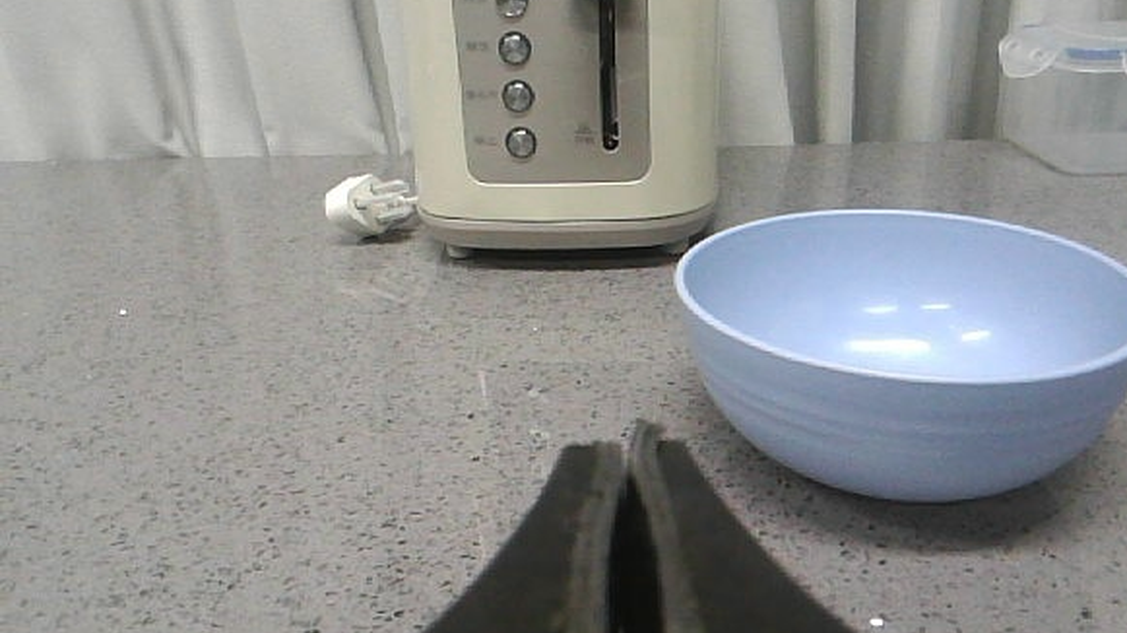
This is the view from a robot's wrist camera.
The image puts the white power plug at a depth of 19.1 inches.
